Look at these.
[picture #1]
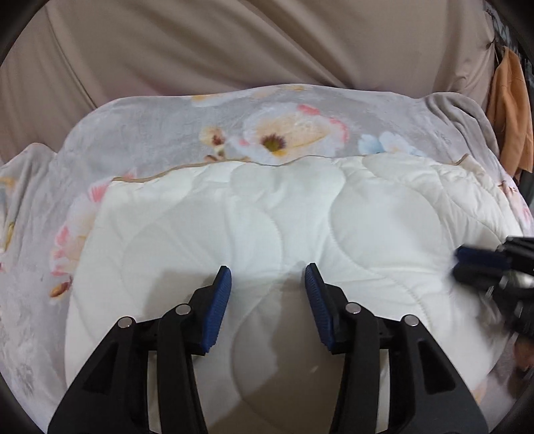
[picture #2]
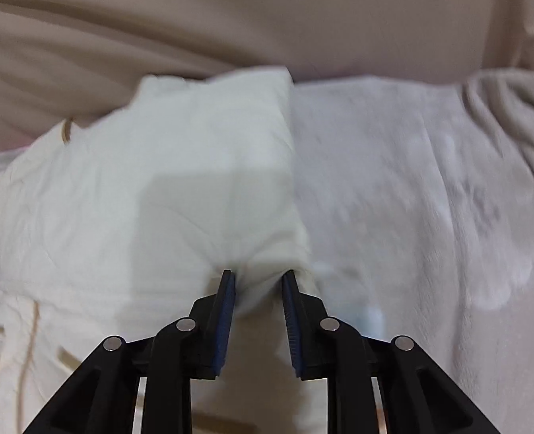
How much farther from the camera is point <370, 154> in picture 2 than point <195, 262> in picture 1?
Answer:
3.6 cm
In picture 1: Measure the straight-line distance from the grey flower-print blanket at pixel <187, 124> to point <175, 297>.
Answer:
31.4 cm
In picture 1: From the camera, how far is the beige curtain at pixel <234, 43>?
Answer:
29.4 cm
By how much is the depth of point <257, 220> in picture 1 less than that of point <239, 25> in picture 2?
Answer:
6.2 cm
